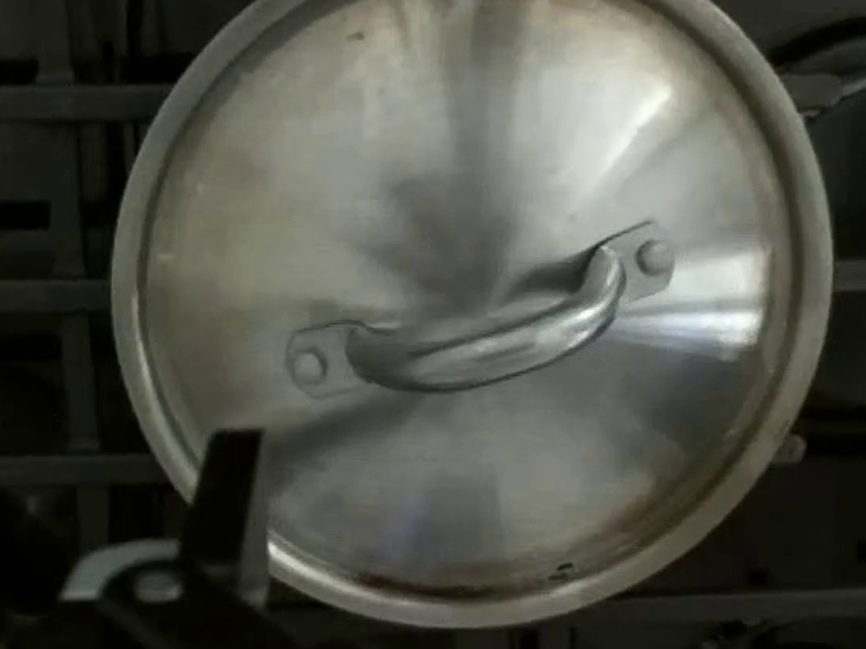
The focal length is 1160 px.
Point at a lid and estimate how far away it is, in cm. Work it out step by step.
Pixel: (476, 227)
Edge pixels: (216, 39), (731, 503)
Size in pixels = √((731 - 216)² + (503 - 39)²) = 693 px
Real size ≈ 19.2 cm
Depth = focal length × real size / size in pixels = 1160 × 19.2 / 693 = 32.1 cm
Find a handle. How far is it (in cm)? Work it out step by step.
Pixel: (435, 361)
Edge pixels: (302, 387), (673, 270)
Size in pixels = √((673 - 302)² + (387 - 270)²) = 389 px
Real size ≈ 10.4 cm
Depth = focal length × real size / size in pixels = 1160 × 10.4 / 389 = 31.0 cm
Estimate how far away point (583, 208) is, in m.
0.306
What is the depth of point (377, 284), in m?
0.307
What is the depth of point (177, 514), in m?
0.351
